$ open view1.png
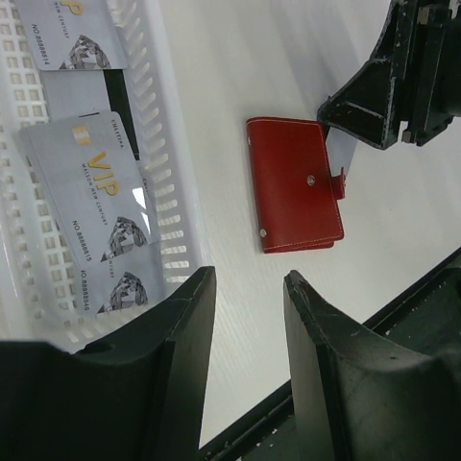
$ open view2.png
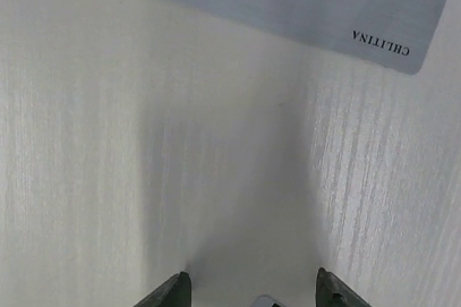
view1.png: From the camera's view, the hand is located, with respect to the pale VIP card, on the right.
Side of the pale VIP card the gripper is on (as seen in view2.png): left
